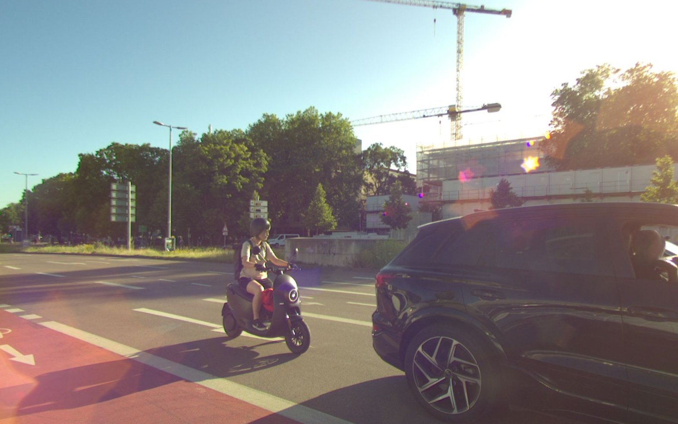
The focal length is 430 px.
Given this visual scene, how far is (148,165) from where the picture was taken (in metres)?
76.5

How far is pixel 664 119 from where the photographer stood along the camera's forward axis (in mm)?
46245

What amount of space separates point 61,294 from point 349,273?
874cm

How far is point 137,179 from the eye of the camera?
74.3m

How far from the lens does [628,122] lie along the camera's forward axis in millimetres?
48364

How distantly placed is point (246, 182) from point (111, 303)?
2098 inches

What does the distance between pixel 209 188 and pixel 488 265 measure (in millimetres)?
68782

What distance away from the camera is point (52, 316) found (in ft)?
26.4

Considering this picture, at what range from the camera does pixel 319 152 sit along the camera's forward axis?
79028mm

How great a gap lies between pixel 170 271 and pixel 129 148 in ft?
216

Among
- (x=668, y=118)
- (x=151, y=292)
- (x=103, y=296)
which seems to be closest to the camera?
(x=103, y=296)

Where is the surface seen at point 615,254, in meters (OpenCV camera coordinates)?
(1.75, 0.26, 2.73)

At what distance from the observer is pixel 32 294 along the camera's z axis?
11301 millimetres

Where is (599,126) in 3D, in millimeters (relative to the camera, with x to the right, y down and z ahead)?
(33158, -10496, 55789)

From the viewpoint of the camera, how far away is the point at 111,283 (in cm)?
1370

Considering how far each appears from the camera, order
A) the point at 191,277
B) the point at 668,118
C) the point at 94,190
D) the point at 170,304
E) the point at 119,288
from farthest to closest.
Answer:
the point at 94,190
the point at 668,118
the point at 191,277
the point at 119,288
the point at 170,304

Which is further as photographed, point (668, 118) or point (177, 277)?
point (668, 118)

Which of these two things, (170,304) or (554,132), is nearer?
(170,304)

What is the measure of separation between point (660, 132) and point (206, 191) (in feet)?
187

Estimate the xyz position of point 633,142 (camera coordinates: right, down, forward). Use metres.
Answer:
(36.95, -8.43, 54.87)

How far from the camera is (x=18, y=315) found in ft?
26.7

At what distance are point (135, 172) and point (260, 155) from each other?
24.2m

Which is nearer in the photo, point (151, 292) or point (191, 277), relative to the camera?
point (151, 292)
